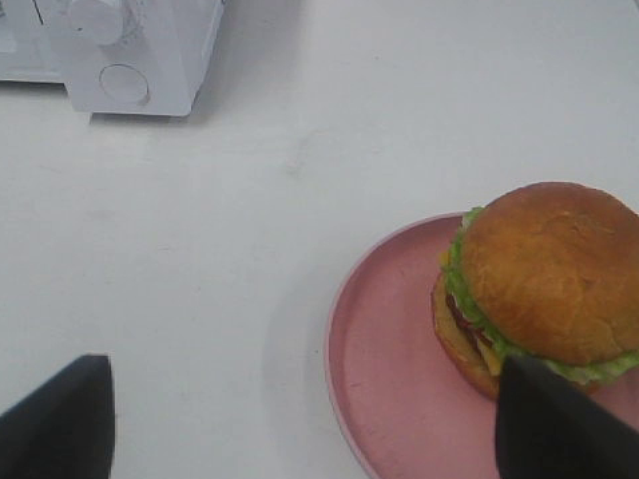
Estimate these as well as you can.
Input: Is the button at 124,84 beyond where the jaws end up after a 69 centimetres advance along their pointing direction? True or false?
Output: false
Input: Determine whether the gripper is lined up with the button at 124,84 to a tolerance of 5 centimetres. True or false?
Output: false
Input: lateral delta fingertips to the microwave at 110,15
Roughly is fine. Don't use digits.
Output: left by twelve centimetres
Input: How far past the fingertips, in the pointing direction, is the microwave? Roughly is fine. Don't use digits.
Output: thirty-six centimetres
